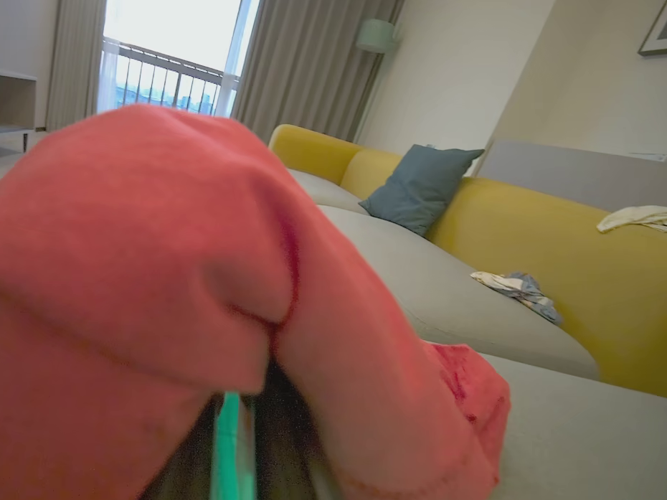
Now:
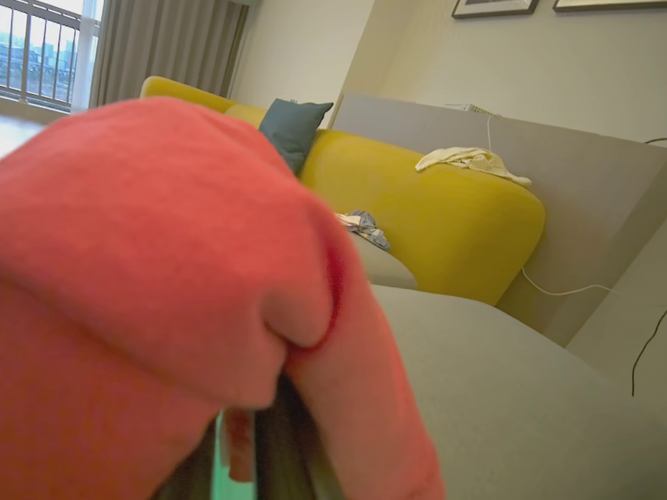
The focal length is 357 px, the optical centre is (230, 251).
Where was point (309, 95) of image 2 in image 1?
[451, 141]
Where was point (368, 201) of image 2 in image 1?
[531, 262]
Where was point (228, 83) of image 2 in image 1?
[356, 129]
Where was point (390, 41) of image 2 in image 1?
[554, 82]
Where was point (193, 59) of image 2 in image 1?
[322, 107]
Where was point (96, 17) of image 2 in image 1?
[236, 73]
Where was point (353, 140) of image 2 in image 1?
[511, 191]
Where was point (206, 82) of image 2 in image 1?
[333, 129]
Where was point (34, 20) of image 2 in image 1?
[184, 78]
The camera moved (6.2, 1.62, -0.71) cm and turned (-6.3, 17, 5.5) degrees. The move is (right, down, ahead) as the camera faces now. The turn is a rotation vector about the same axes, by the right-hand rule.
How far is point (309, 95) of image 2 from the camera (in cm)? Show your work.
Match in image 1: (451, 141)
Lens distortion: small
With the camera's turn undone = (451, 141) rotated by (6.3, -17, -5.5) degrees = (318, 98)
Disparity in x = 318 - 309 = 9 px, too small to triangulate
Depth by eye ≈ 236.6 cm
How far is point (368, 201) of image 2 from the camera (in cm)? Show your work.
Match in image 1: (531, 262)
Lens distortion: too large to triangulate
Depth by eye ≈ 131.3 cm
